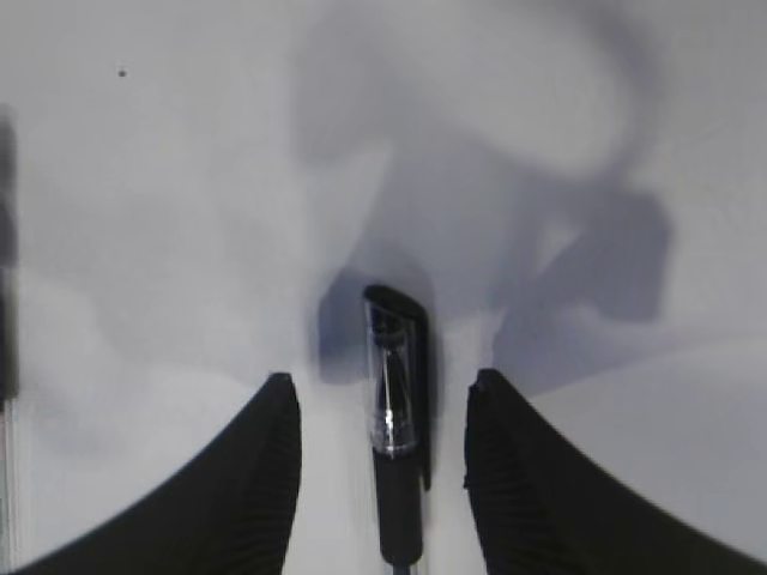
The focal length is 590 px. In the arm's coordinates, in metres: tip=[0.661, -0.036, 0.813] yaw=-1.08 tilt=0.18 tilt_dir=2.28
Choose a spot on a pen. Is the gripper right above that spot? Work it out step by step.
Pen: at (398, 418)
Spot straight below the gripper: (381, 380)
Error right in the image: about 0.003 m
Error up in the image: about -0.009 m
Image right, in the arm's axes = (cos(yaw), sin(yaw)) = (cos(-1.08), sin(-1.08)) = (0.471, -0.882)
Image up, in the arm's axes = (-sin(yaw), cos(yaw)) = (0.882, 0.471)
Move = error right * image right + error up * image up = 0.003 * (0.471, -0.882) + (-0.009) * (0.882, 0.471) = (-0.007, -0.007) m
New position = tip + move = (0.661, -0.036) + (-0.007, -0.007) = (0.654, -0.043) m
Length of the move = sqrt((-0.007)^2 + (-0.007)^2) = 0.010 m
Lined up (within 0.02 m)? 0.010 < 0.02, so yes
